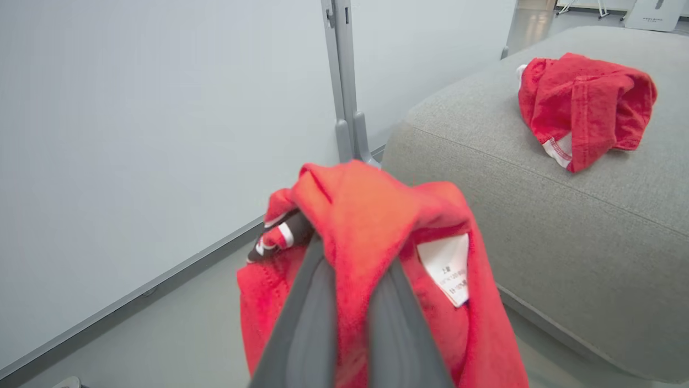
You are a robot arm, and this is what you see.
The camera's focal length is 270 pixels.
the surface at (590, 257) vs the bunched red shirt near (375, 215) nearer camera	The bunched red shirt near (375, 215).
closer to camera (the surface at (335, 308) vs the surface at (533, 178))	The surface at (335, 308).
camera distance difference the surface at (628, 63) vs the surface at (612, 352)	20 cm.
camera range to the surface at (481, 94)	50 cm.
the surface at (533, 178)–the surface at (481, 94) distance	21 cm.
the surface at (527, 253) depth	39 cm.
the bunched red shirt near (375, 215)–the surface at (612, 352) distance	50 cm.
